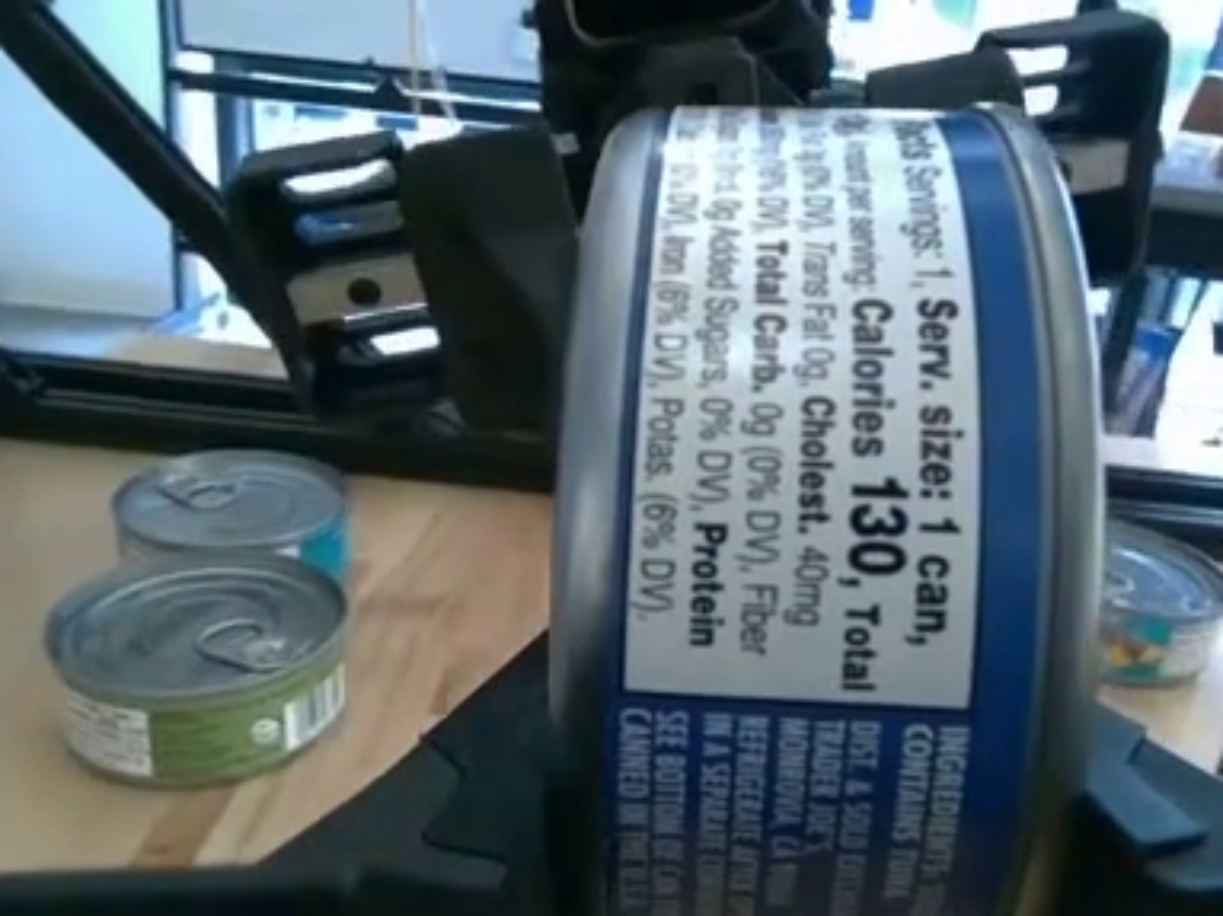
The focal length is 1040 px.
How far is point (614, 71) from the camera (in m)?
0.199
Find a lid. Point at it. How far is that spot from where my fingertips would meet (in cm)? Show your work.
Where the fingertips would meet: pixel (774, 656), depth ≈ 10.9 cm
Lid: pixel (186, 623), depth ≈ 31.0 cm
Ahead = object depth - fingertip depth = 31.0 - 10.9 = 20.1 cm
Right of the fingertips ≈ -15.7 cm
Down from the fingertips ≈ 2.5 cm
Total distance = sqrt(ahead^2 + right^2 + down^2) = sqrt(20.1^2 + (-15.7)^2 + 2.5^2) = 25.6 cm
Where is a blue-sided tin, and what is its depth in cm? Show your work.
Position in the image: (825, 512)
Edge pixels: (557, 556), (1100, 565)
Size in pixels = sqrt((1100 - 557)^2 + (565 - 556)^2) = 543 px
Physical size ≈ 3.6 cm
Depth = focal length * physical size / size in pixels = 1040 * 3.6 / 543 = 6.9 cm
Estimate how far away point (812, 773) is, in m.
0.068
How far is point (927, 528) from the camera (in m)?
0.068
